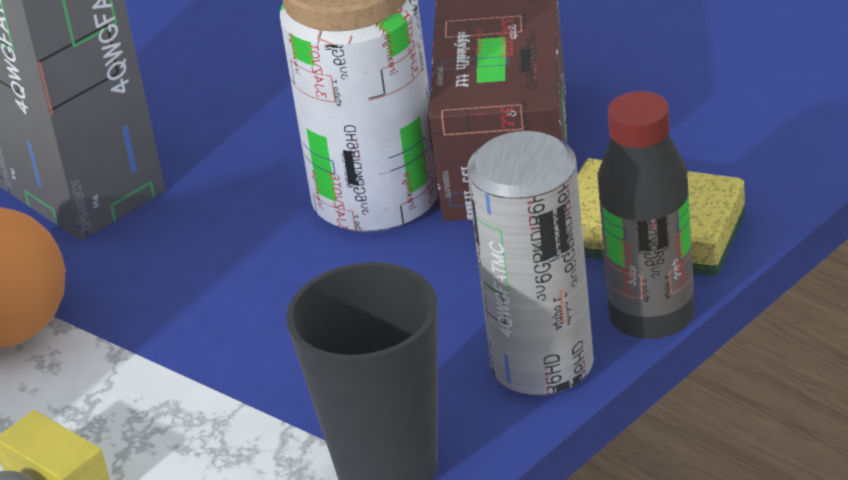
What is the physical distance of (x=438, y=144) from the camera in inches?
52.19

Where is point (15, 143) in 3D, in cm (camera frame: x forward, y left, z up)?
(138.3, 23.4, 5.5)

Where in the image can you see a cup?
(376, 388)

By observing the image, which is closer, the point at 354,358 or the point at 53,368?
the point at 354,358

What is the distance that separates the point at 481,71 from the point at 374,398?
27.8 centimetres

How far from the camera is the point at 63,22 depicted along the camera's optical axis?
1.308 meters

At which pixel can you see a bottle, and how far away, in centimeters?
(645, 221), 121.2 centimeters

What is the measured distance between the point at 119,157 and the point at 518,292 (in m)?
0.299

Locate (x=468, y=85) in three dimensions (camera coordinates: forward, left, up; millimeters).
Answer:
(1335, -25, 85)

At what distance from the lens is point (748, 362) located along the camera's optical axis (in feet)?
7.550

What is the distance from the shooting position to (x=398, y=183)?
4.379 feet

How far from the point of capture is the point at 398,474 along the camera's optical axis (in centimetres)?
117.0

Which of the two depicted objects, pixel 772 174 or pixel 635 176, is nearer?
pixel 635 176

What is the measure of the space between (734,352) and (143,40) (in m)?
0.935

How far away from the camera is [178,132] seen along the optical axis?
1459 mm

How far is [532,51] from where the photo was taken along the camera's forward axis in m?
1.355

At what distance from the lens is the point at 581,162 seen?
138.9 cm

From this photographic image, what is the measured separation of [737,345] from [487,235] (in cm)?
118.4

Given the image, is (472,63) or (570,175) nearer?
(570,175)
